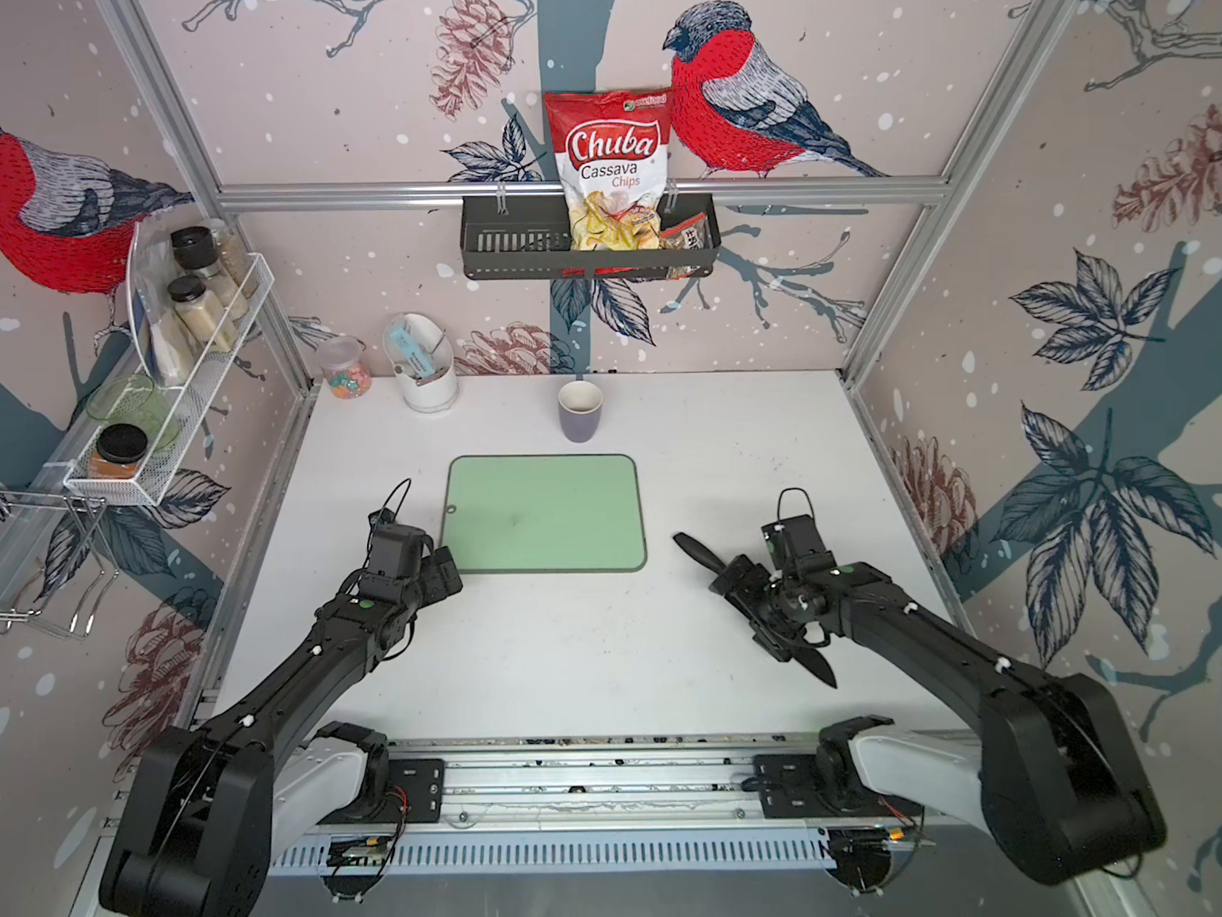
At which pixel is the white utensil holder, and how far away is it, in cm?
(420, 351), 106.2 cm
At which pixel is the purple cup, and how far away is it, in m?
(580, 400), 1.124 m
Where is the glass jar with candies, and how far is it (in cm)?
(346, 363), 114.1 cm
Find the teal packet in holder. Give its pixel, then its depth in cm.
(419, 359), 106.0 cm
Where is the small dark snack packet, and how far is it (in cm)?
(695, 233), 87.6 cm
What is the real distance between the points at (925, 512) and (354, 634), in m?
0.993
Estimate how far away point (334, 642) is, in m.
0.569
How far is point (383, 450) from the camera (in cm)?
110.4
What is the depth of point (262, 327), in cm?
112.3
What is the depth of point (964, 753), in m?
0.520
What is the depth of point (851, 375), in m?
1.242
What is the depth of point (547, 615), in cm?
90.0
